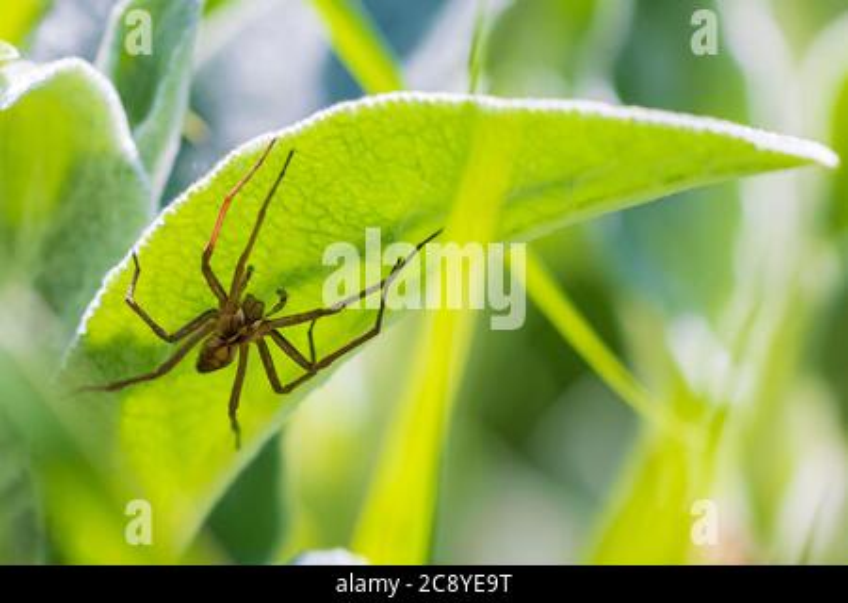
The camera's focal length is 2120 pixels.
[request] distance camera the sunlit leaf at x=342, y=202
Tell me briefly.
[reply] Maybe 22.1 centimetres.
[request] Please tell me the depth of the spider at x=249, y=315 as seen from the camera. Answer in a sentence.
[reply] The spider at x=249, y=315 sits about 24.0 centimetres away.
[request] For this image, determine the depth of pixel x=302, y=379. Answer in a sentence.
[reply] Its depth is about 23.6 centimetres.
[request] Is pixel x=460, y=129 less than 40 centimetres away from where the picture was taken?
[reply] Yes.
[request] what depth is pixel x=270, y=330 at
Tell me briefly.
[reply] Roughly 24.9 centimetres from the viewpoint.
